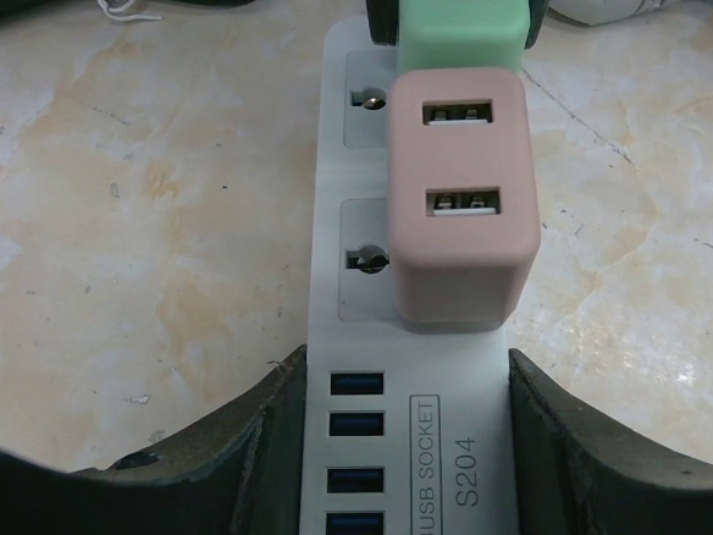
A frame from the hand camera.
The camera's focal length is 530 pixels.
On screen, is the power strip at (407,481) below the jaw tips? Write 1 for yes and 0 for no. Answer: 1
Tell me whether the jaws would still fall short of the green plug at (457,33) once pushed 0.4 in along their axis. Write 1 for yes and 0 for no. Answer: 1
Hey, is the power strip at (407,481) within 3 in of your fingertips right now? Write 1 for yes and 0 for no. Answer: 1
